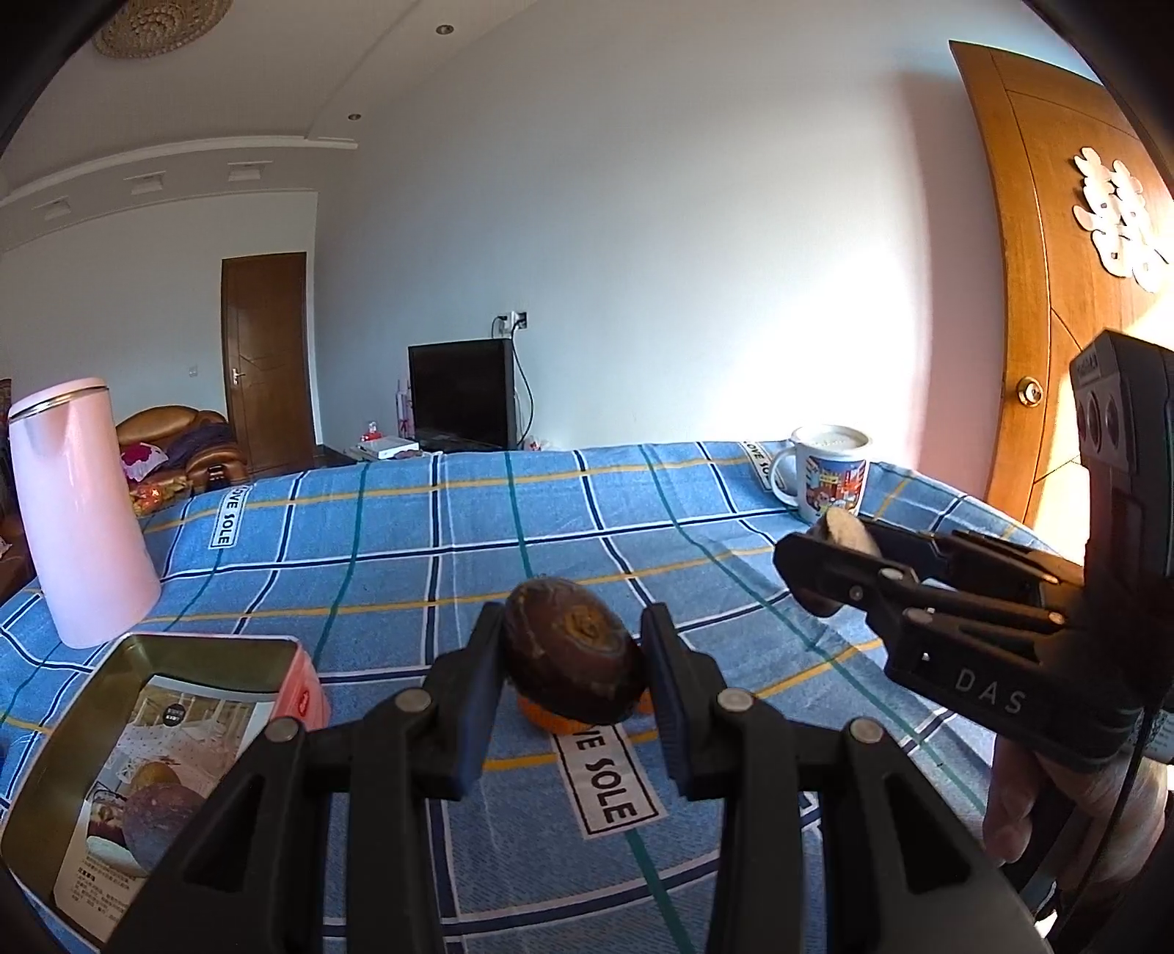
- After rotating this photo by 360 degrees, is the mug to the right or left of the dark brown fruit at (572, 657)? Return JSON.
- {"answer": "right"}
- With one ping from a sonar on the camera, would it pick up the echo off the dark brown fruit at (572, 657) before the one off the mug? Return JSON.
- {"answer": "yes"}
- If a robot told to pick up whichever of the mug or the dark brown fruit at (572, 657) is on the left grabbed the wrong one, which did it grab? Return JSON.
- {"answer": "the mug"}
- Is the sign of range_to(the mug) minus range_to(the dark brown fruit at (572, 657)) positive or negative? Return JSON.
- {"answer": "positive"}
- If pixels are streamed from the bottom row upward, does the dark brown fruit at (572, 657) arrive after the mug? Return JSON.
- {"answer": "no"}
